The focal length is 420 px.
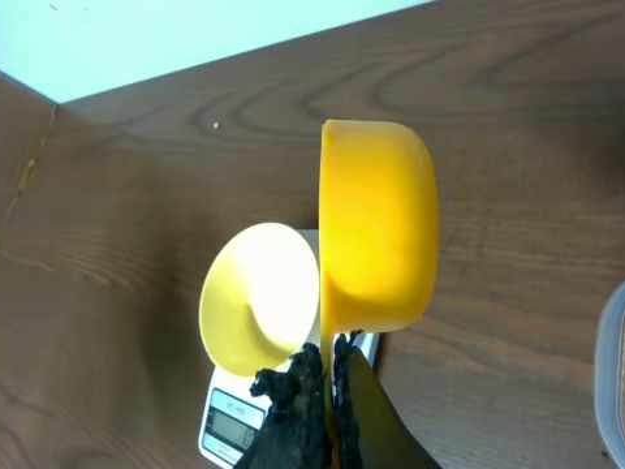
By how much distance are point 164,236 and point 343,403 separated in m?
0.515

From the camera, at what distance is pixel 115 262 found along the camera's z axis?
59.2cm

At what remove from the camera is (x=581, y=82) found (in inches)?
12.55

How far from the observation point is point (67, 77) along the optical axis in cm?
79.1

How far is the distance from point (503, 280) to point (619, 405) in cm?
11.8

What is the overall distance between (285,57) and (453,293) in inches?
14.43

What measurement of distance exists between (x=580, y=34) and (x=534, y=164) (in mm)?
116

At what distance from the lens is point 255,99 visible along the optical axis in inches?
21.01

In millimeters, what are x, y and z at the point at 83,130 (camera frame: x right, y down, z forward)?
(-434, -197, 801)

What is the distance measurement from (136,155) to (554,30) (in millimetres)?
571

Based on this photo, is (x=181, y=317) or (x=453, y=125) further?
(x=181, y=317)

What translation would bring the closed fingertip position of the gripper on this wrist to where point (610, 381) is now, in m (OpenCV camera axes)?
(0.142, 0.036, 0.104)

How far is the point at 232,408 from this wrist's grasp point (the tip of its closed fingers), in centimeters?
31.5

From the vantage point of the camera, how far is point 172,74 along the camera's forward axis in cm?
67.8

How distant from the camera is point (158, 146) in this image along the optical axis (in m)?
0.629

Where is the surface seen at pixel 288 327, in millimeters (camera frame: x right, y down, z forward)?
(-19, 75, 340)

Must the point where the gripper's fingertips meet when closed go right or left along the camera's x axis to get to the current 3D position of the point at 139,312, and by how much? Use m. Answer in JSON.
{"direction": "left", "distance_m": 0.215}

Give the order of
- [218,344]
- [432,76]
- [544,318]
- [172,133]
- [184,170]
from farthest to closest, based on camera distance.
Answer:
[172,133], [184,170], [432,76], [218,344], [544,318]

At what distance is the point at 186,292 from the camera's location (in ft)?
1.605

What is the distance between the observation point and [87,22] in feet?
2.008

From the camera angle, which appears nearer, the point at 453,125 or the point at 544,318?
the point at 544,318

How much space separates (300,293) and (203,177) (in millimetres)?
268

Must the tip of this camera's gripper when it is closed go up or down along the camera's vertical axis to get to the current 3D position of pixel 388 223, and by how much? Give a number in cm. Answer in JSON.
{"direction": "up", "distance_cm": 3.7}

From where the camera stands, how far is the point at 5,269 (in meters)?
0.796

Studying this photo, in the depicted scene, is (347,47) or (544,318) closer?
(544,318)

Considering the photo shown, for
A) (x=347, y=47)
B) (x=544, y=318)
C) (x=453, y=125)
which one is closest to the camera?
(x=544, y=318)

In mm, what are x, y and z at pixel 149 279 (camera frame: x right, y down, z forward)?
(-207, 57, 536)
